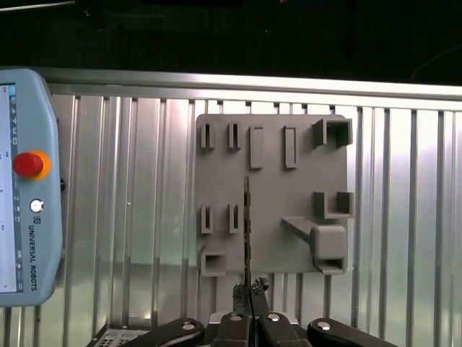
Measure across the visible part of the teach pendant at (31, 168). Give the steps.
Actual size ~ 29.1 cm
Opposite edges: (31, 70), (31, 305)
Size in the image = 305 - 70 = 235 px
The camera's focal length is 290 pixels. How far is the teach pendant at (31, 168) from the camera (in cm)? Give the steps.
Distance = focal length * actual size / size in the image = 290 * 29.1 / 235 = 35.9 cm
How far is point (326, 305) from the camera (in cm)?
39.9
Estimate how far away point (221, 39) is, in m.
1.181
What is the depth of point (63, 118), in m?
0.390
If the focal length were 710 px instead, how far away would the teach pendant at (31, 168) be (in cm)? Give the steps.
Distance = focal length * actual size / size in the image = 710 * 29.1 / 235 = 87.9 cm
